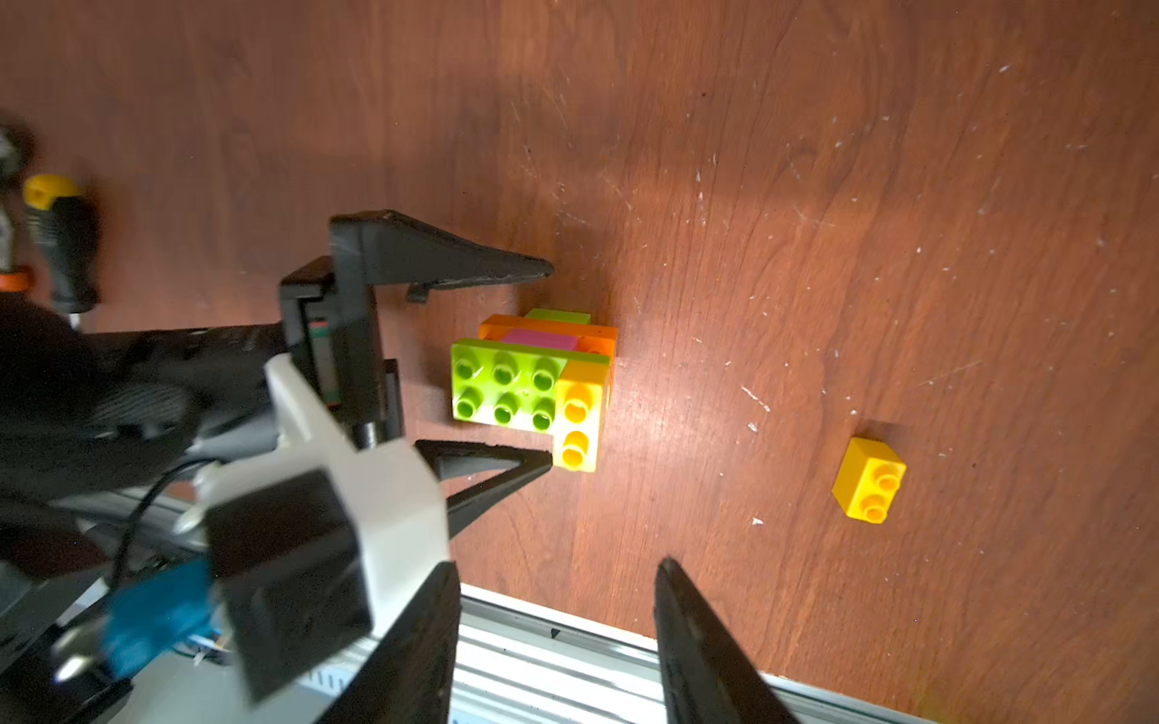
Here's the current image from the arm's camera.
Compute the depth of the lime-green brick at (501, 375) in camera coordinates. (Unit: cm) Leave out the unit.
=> 16.7
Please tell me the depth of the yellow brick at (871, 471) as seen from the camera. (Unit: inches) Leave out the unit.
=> 7.5
